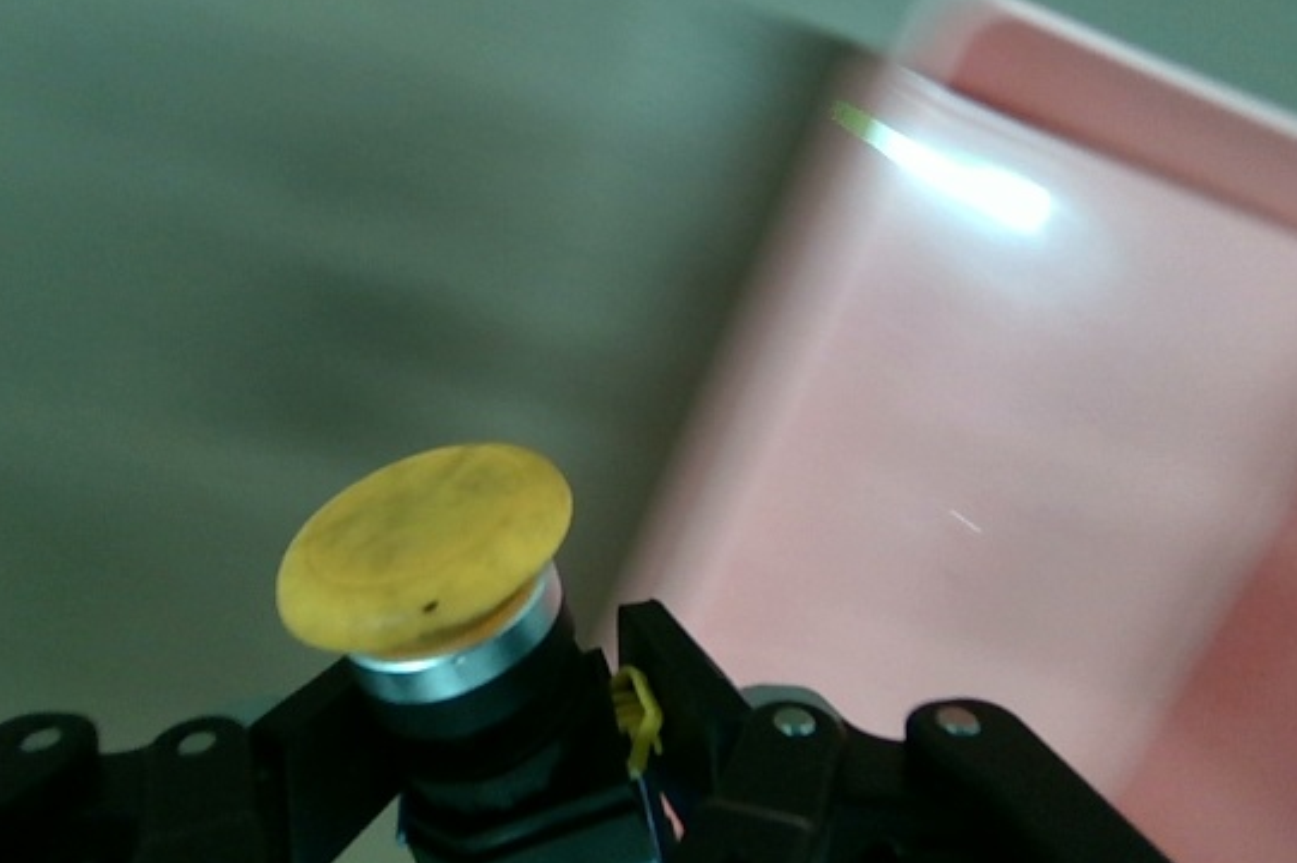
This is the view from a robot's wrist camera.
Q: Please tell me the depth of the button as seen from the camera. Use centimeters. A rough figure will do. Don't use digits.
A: Twelve centimetres.
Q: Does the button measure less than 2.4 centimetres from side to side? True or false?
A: False.
